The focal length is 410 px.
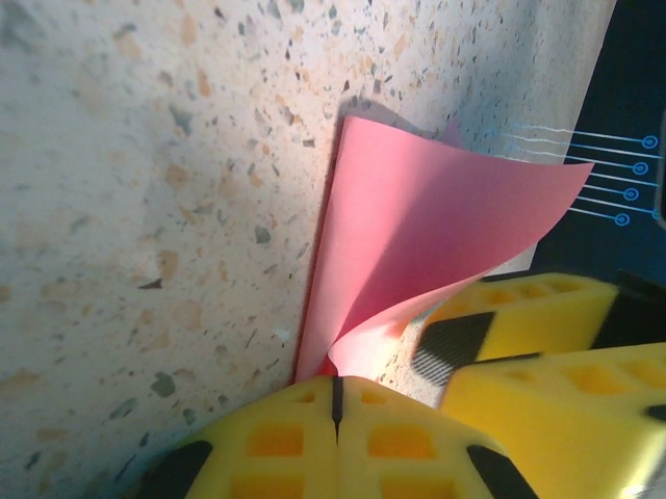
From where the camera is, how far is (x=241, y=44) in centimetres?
5.2

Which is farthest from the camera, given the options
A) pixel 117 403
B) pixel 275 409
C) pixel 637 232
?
pixel 637 232

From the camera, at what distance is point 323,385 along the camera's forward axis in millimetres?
83

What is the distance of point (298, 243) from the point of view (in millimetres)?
75

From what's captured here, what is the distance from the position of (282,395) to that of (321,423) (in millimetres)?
13

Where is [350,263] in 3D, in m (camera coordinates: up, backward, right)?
(-0.003, -0.086, 0.004)

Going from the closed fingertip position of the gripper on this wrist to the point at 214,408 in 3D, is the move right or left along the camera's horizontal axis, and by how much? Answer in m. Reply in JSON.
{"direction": "left", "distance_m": 0.021}

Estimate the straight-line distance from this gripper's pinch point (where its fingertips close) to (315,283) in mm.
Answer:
29

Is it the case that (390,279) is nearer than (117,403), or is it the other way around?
(117,403)

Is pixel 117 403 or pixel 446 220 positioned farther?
pixel 446 220

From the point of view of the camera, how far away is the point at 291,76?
2.41 inches

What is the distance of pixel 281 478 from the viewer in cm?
5.6

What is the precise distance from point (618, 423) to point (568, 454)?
0.011 metres

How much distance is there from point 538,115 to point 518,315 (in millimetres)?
195

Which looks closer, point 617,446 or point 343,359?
point 617,446

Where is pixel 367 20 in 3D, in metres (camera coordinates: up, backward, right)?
(0.042, -0.073, 0.006)

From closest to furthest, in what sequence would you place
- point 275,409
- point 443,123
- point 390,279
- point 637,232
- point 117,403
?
point 117,403
point 275,409
point 390,279
point 443,123
point 637,232

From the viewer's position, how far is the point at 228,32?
0.050m

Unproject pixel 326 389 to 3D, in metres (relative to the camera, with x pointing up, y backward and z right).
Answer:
(-0.028, -0.081, -0.001)

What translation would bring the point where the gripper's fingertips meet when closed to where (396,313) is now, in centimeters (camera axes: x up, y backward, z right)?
(1.7, -1.4, 1.6)

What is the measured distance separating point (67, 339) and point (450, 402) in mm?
78

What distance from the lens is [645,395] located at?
7.7cm

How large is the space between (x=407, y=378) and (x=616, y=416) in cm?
10.3

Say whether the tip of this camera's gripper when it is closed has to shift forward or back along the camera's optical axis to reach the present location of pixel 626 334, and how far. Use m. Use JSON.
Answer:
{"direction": "forward", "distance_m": 0.031}

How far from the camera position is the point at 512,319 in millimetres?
116

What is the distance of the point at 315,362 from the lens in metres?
0.089

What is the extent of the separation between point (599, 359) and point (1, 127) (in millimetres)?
110
